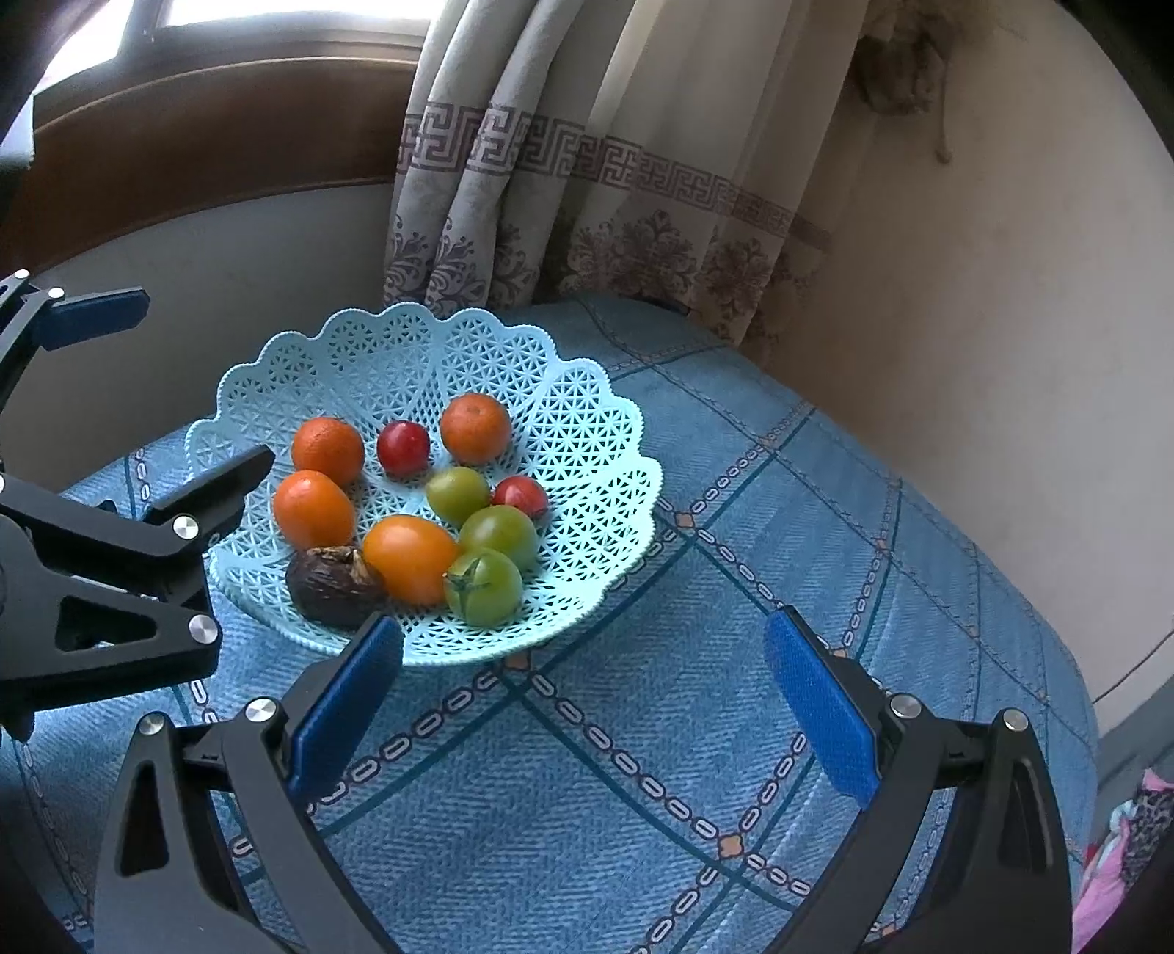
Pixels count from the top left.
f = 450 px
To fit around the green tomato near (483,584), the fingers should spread 2.8 cm.
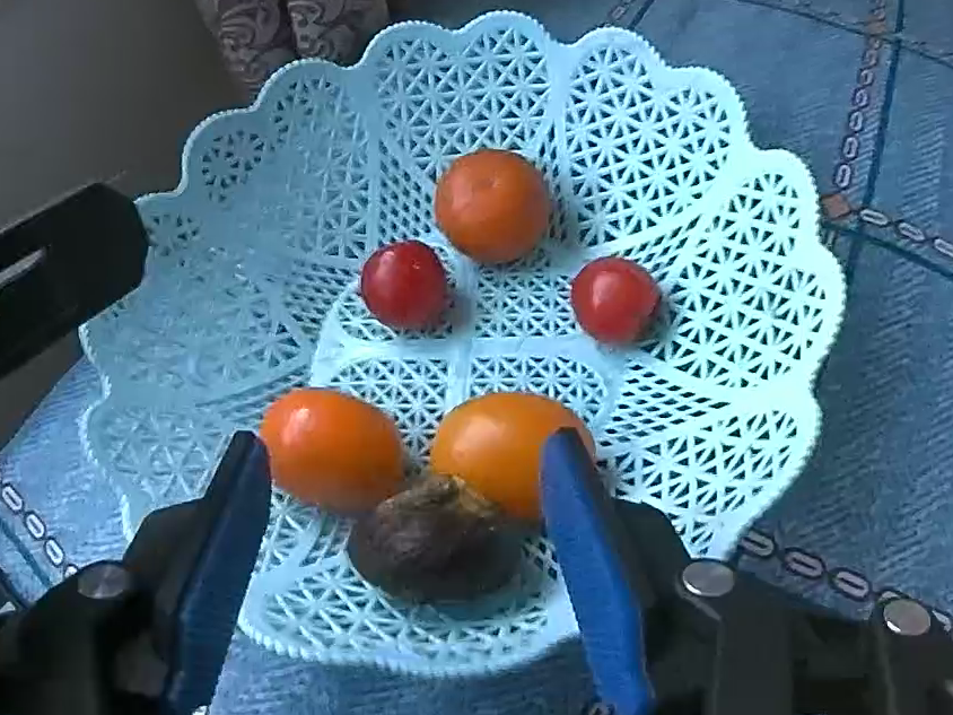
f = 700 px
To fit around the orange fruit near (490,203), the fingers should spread 3.9 cm.
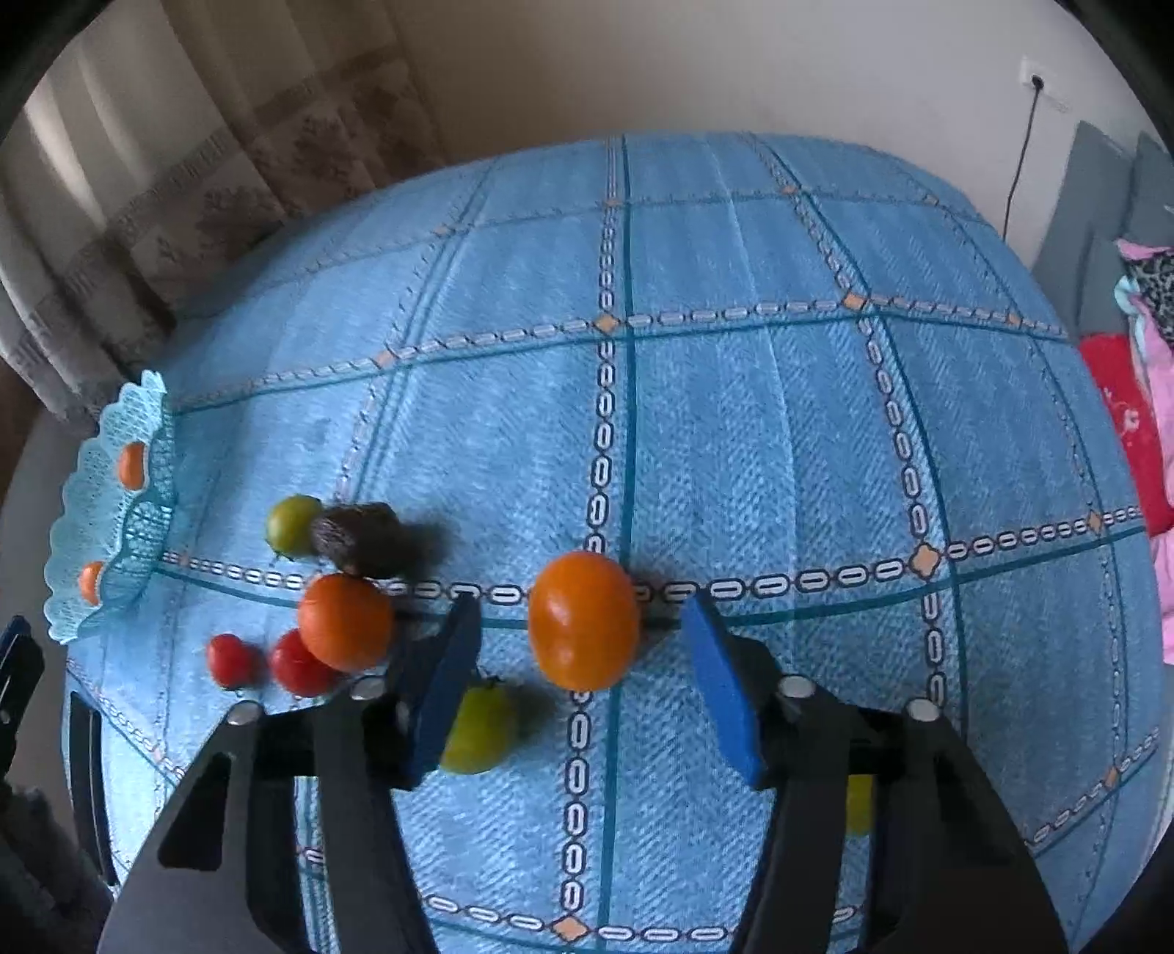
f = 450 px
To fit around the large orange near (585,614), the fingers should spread 3.3 cm.
